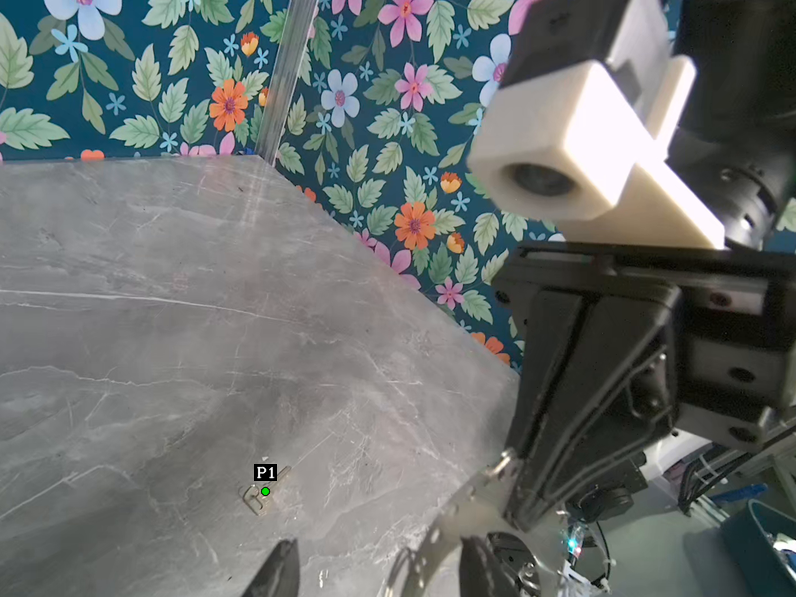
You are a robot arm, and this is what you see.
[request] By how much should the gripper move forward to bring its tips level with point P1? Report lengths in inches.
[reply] 7.6
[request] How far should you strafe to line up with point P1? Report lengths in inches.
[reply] left: 4.1
